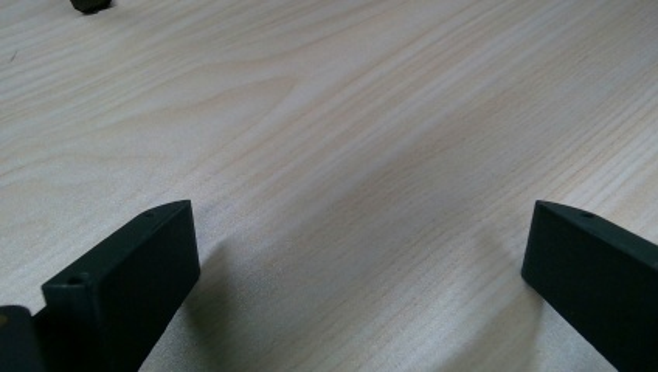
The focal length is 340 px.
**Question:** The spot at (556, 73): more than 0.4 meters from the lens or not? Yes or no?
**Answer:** no

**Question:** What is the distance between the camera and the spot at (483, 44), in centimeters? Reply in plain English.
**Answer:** In camera coordinates, the spot at (483, 44) has a depth of 21.5 centimeters.

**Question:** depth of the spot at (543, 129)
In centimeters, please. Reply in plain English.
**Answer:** Seen from the camera, the spot at (543, 129) lies at a depth of 18.5 centimeters.

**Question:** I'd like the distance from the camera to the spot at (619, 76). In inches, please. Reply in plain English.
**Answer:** Relative to the camera, the spot at (619, 76) sits at a depth of 8.1 inches.

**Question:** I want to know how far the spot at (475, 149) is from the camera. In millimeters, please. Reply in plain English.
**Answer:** Looking through the camera, the spot at (475, 149) is about 178 millimeters away.

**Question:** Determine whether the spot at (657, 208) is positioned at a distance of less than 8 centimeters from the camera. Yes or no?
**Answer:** no

